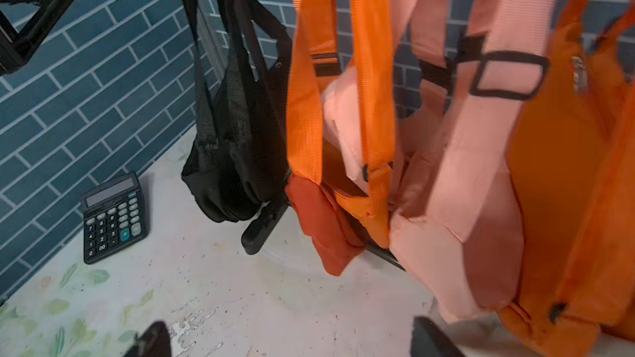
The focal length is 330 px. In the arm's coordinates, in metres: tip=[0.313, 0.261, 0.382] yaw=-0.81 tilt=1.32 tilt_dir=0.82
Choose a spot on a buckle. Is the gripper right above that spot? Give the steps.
Buckle: at (500, 55)
Spot straight below the gripper: below the picture
Offset right in the picture ≈ 0.133 m
Offset up in the picture ≈ 0.157 m
Picture right, in the arm's axes = (cos(yaw), sin(yaw)) = (cos(-0.81), sin(-0.81)) = (0.689, -0.724)
Picture up, in the arm's axes = (-sin(yaw), cos(yaw)) = (0.724, 0.689)
Move = offset right · picture right + offset up · picture up = 0.133 · (0.689, -0.724) + 0.157 · (0.724, 0.689) = (0.205, 0.012) m
Target = tip + move = (0.313, 0.261) + (0.205, 0.012) = (0.518, 0.273) m
Length of the move = √(0.205² + 0.012²) = 0.205 m
Lined up (within 0.02 m)? 0.205 ≥ 0.02, so no
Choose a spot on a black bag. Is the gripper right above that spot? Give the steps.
Black bag: at (235, 171)
Spot straight below the gripper: below the picture
Offset right in the picture ≈ -0.120 m
Offset up in the picture ≈ 0.287 m
Picture right, in the arm's axes = (cos(yaw), sin(yaw)) = (cos(-0.81), sin(-0.81)) = (0.689, -0.724)
Picture up, in the arm's axes = (-sin(yaw), cos(yaw)) = (0.724, 0.689)
Move = offset right · picture right + offset up · picture up = -0.120 · (0.689, -0.724) + 0.287 · (0.724, 0.689) = (0.125, 0.285) m
Target = tip + move = (0.313, 0.261) + (0.125, 0.285) = (0.438, 0.546) m
Length of the move = √(0.125² + 0.285²) = 0.311 m
Lined up (within 0.02 m)? 0.311 ≥ 0.02, so no
